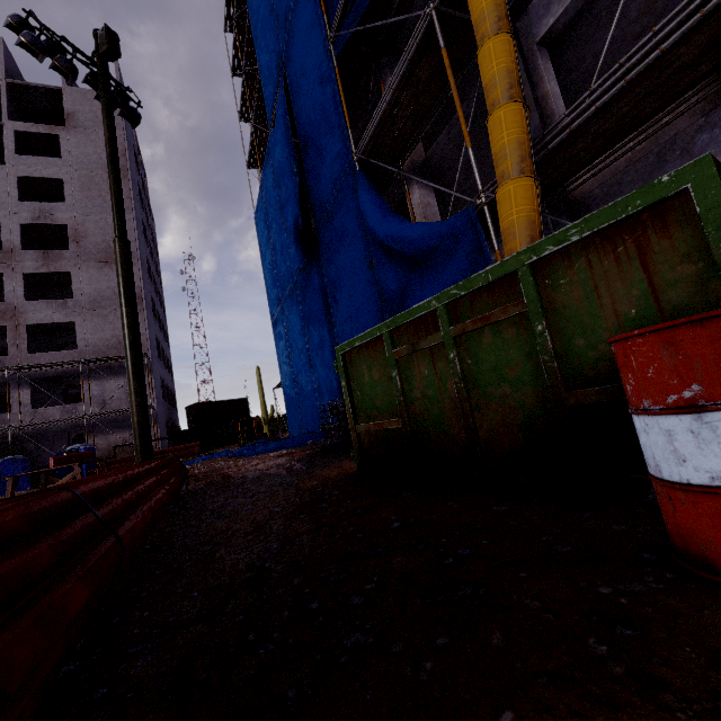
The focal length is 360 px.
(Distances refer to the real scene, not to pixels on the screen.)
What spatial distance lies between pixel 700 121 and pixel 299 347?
1606cm

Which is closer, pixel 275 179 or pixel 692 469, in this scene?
pixel 692 469

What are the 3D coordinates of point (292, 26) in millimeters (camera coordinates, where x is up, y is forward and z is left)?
(12646, 13648, 2580)

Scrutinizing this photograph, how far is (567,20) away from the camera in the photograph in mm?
6586

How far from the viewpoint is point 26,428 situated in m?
24.9

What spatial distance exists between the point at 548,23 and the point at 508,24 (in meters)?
3.40

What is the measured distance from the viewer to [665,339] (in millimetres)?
1312

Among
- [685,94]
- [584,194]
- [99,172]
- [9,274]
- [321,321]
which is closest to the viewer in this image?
[685,94]

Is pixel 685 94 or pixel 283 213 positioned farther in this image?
pixel 283 213

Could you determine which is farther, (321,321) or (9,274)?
(9,274)

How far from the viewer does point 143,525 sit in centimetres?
244

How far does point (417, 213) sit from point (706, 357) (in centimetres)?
1056

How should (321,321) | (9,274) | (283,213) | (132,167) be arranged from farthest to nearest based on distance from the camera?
(132,167) → (9,274) → (283,213) → (321,321)

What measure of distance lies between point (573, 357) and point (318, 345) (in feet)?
44.9

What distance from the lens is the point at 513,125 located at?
13.5ft

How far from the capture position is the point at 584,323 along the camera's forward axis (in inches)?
89.8

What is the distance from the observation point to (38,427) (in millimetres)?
24953

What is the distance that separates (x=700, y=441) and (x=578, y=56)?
1034 cm

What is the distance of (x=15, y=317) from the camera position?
2594 cm

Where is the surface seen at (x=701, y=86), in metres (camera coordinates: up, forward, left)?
(3.50, 4.61, -4.35)

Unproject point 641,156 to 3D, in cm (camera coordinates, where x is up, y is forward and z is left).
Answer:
(316, 557, -435)

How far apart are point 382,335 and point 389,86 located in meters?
7.60

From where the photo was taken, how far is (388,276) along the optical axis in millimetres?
9195
